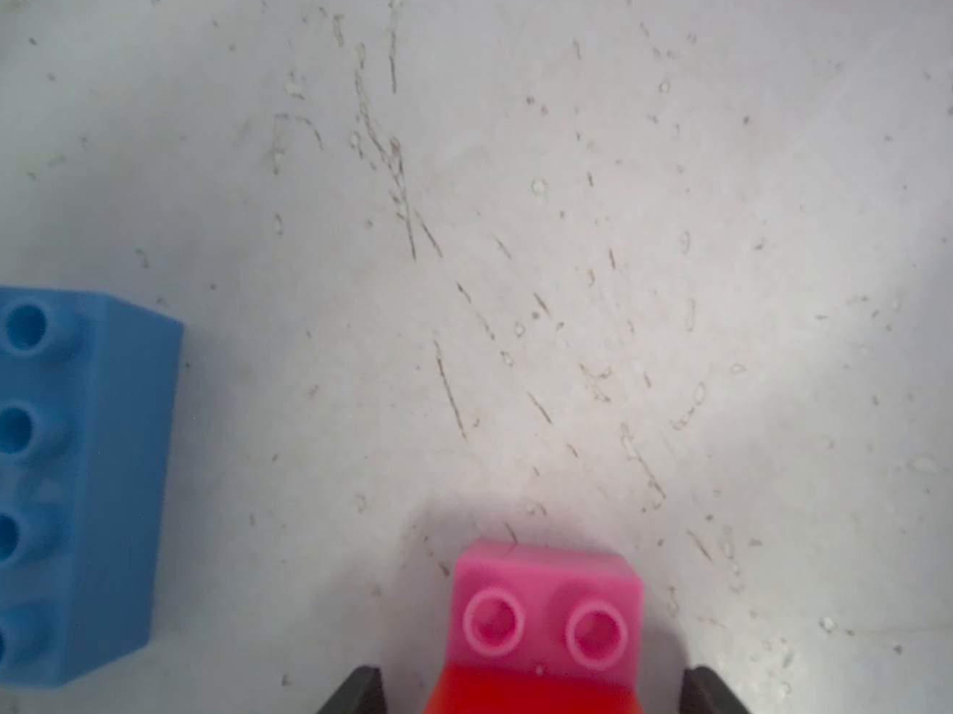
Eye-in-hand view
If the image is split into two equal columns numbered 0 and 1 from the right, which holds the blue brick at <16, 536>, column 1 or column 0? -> Column 1
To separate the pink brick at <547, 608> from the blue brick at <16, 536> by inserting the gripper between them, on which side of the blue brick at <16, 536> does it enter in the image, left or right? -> Right
